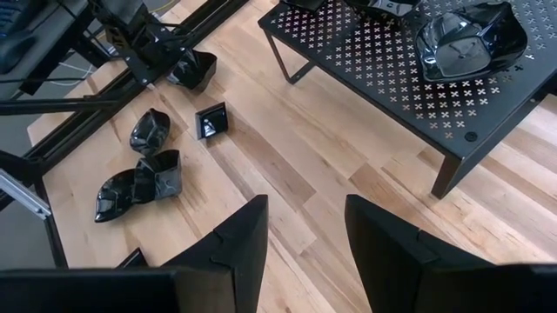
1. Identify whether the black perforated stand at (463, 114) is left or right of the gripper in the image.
Right.
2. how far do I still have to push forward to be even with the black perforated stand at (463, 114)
165 millimeters.
